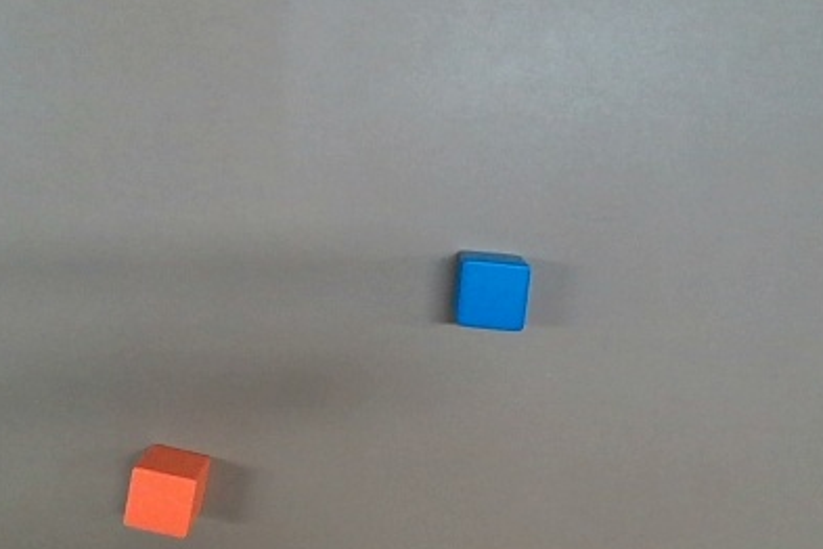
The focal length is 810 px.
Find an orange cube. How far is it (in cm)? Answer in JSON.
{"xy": [166, 497], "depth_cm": 62.0}
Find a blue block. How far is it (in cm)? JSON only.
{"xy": [491, 283], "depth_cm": 58.5}
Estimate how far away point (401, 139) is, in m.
0.61
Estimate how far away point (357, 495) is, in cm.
67.1
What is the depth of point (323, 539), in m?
0.68
